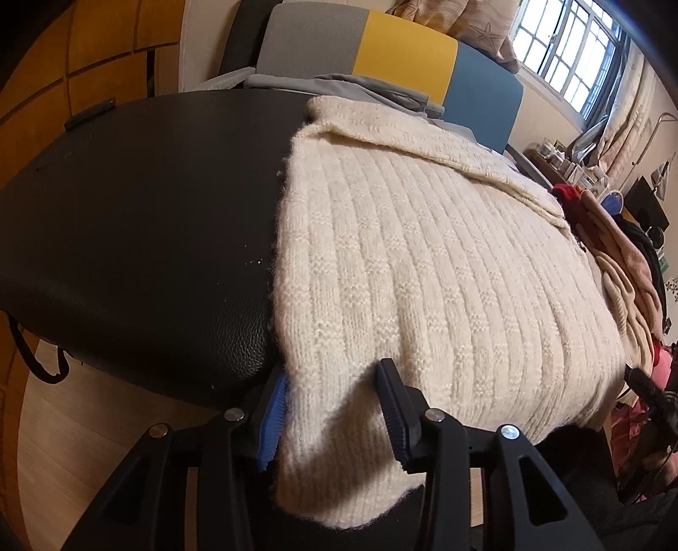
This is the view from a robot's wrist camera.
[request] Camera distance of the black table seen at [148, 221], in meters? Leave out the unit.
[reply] 0.153
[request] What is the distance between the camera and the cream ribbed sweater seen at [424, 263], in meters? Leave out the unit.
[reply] 0.162
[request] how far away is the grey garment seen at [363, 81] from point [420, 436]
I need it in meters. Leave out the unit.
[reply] 0.997
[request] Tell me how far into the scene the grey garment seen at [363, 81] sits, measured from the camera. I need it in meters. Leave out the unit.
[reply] 0.678
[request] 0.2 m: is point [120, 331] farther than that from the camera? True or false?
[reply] false
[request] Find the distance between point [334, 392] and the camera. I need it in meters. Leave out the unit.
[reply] 0.110
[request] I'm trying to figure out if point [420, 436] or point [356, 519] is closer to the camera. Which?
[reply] point [420, 436]
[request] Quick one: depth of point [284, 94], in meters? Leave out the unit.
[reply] 0.397
